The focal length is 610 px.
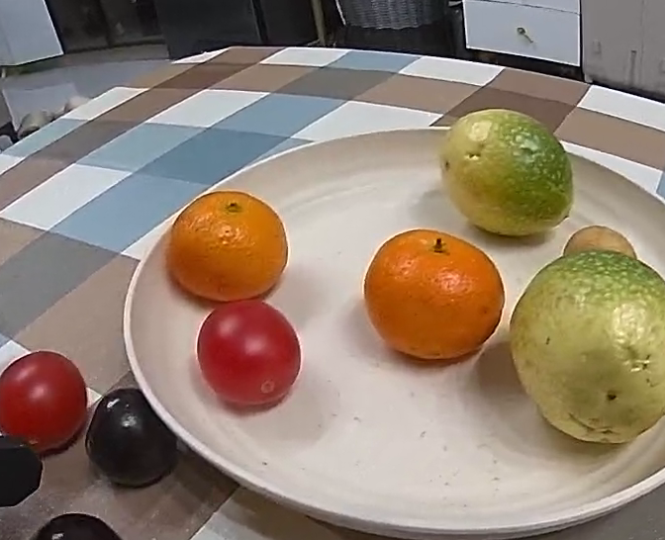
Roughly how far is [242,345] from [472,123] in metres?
0.129

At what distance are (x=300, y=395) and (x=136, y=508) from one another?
62 millimetres

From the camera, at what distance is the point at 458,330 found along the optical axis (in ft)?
0.587

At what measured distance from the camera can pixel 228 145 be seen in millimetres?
366

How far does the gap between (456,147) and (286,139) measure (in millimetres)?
153

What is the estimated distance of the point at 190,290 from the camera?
21.8 cm

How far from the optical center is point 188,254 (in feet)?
0.695

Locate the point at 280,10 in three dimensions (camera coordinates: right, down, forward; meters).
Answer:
(-0.156, -0.985, 2.127)

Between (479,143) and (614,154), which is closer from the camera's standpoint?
(479,143)

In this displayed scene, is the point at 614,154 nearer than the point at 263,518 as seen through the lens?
No

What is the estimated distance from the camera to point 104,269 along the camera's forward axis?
270 mm

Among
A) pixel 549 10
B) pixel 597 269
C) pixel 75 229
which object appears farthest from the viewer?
pixel 549 10

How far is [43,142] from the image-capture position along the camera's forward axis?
17.55 inches

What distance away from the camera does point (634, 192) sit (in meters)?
0.230

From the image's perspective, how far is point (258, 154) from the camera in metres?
0.349

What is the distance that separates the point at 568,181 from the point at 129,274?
0.191 m

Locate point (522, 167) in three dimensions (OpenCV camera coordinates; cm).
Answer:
(7.1, -4.1, 21.8)

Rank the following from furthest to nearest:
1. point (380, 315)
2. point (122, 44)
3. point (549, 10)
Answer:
point (122, 44) → point (549, 10) → point (380, 315)

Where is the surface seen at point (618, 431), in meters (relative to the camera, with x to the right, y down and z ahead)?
(0.075, 0.037, 0.140)

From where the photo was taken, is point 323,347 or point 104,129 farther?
point 104,129

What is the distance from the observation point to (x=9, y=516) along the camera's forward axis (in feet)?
0.525

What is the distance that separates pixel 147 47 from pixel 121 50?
0.621 ft

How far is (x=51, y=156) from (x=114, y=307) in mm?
230
